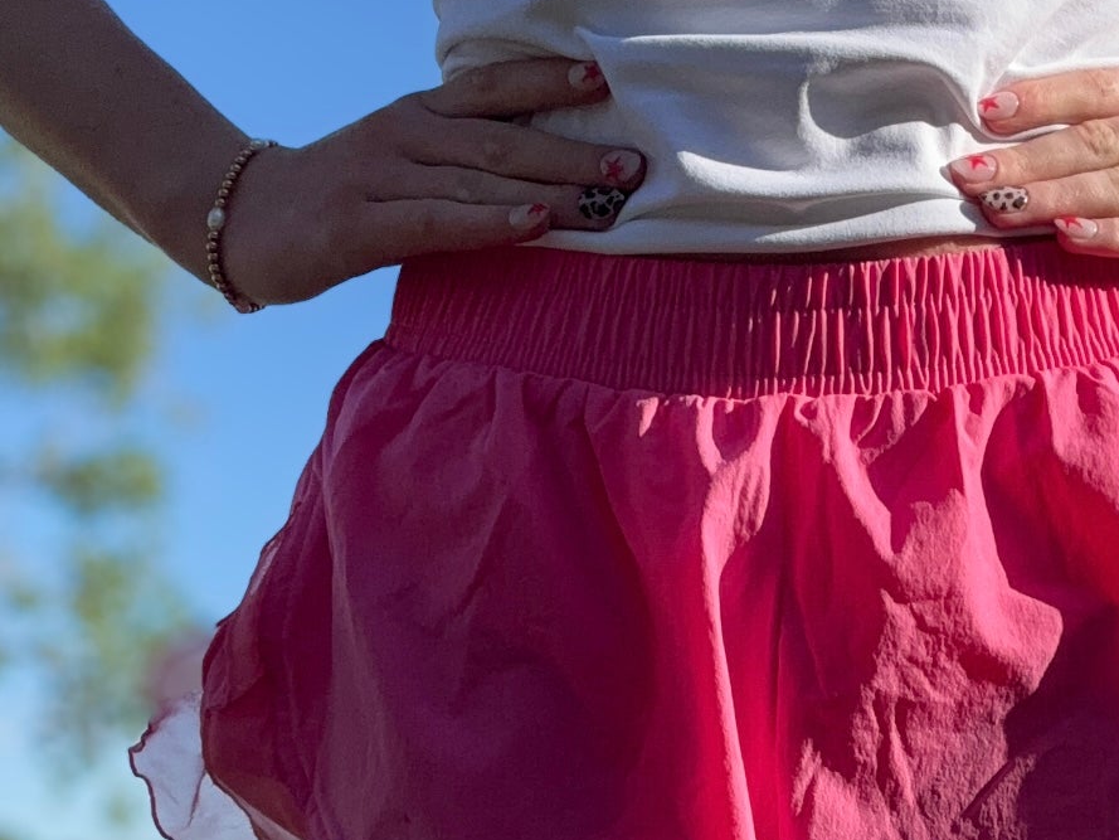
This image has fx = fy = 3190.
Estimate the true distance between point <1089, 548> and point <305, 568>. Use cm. Around 26.1 cm, point to point.
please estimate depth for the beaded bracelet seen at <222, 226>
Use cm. Roughly 112.8 cm from the viewpoint.
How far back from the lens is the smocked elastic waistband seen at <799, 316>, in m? It's roughly 1.011 m from the lens.
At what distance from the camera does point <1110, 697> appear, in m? Roughly 0.977 m from the viewpoint.
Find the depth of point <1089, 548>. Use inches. The camera is 38.7 in from point <1089, 548>.
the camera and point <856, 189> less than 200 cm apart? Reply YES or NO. YES
